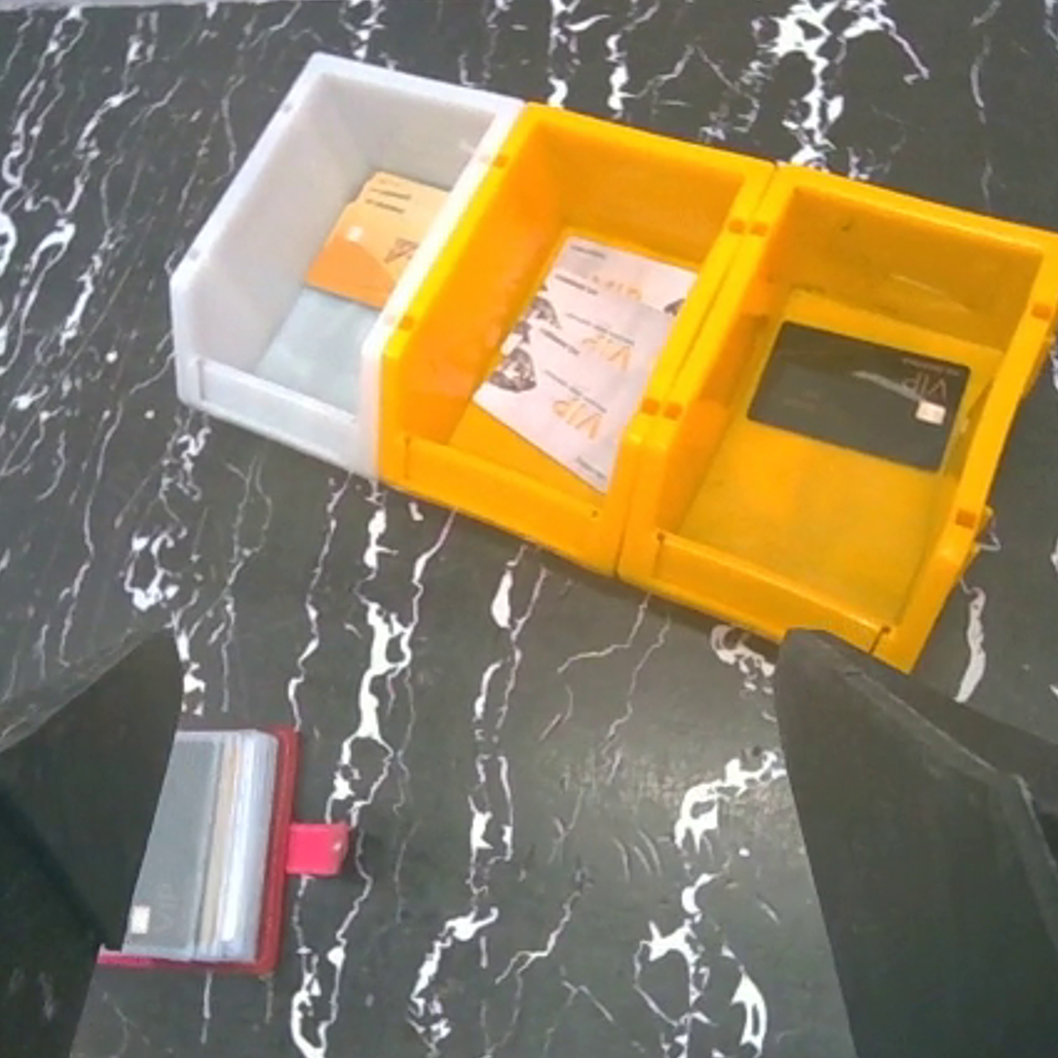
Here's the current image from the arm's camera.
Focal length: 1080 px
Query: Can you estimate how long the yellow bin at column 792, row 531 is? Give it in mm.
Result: 183mm
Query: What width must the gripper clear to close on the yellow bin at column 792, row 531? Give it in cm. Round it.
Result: 12cm
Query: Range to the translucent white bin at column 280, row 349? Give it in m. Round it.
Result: 0.57m
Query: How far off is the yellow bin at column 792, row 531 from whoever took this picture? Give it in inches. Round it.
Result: 18in
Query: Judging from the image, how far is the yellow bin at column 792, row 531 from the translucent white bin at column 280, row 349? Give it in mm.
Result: 279mm
